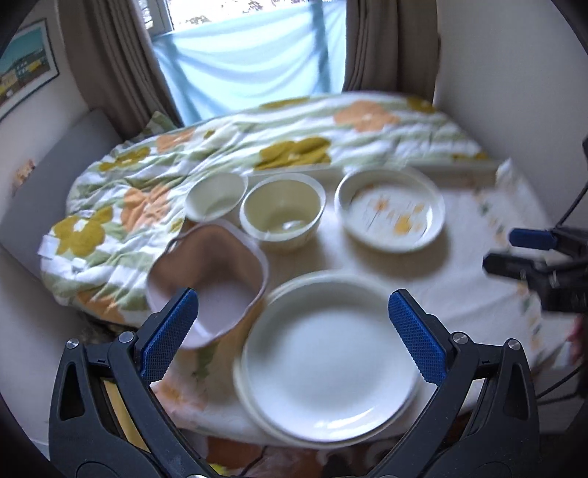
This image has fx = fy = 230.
**Question:** Distance of the flowered quilt @ (257,146) from the lens (inches)? Leave out the unit.
**Answer:** 32.8

**Question:** Would you say the deep duck-pattern plate @ (391,209) lies more than 6 inches from where the camera is?
**Answer:** Yep.

**Question:** Does the gap between the lens and the mauve wavy-rimmed bowl @ (209,279) exceed 7.5 inches?
**Answer:** Yep.

**Question:** How far into the scene is the spot at (327,403), counting from the camera (inches)? Leave out the unit.
**Answer:** 7.0

**Question:** What's the depth of the cream printed bowl @ (283,211) in this frame (inches)? Leave out the unit.
**Answer:** 13.7

**Question:** Find the depth of the small cream bowl @ (217,194). Use inches. Leave out the unit.
**Answer:** 15.0

